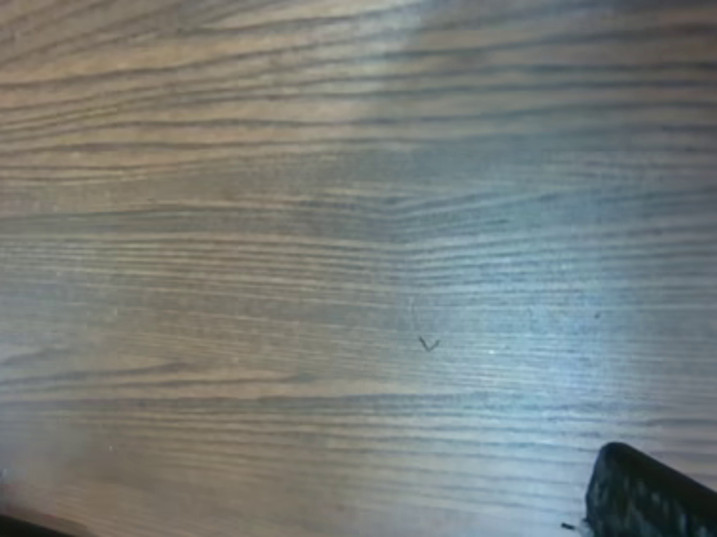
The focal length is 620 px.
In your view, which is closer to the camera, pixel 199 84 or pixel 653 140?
pixel 653 140

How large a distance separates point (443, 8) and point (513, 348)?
0.425ft

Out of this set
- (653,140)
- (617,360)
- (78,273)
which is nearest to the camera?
(653,140)

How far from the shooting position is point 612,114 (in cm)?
19.1

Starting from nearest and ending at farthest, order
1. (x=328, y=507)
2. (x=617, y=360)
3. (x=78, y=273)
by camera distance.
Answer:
(x=617, y=360), (x=78, y=273), (x=328, y=507)

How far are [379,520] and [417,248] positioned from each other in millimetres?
173

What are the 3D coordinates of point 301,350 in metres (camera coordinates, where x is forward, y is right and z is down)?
(0.288, -0.027, 0.038)

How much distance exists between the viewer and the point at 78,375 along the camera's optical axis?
14.47 inches

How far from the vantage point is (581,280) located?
22.3cm

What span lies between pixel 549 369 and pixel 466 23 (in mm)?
134

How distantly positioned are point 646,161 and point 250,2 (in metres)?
0.139

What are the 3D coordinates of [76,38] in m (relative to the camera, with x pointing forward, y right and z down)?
(0.239, -0.117, -0.095)

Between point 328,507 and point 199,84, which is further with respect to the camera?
point 328,507

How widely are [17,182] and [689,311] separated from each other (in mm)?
300

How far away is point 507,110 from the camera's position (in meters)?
0.200

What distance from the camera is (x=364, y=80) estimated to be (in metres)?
0.209

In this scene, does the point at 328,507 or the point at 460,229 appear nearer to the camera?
the point at 460,229

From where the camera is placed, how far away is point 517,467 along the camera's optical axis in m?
0.280

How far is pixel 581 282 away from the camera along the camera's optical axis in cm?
22.3

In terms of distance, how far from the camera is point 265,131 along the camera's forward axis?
233mm

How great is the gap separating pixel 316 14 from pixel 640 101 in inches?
4.09

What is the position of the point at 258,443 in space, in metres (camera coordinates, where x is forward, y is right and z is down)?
(0.338, -0.056, 0.096)

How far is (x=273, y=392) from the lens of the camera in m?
0.311
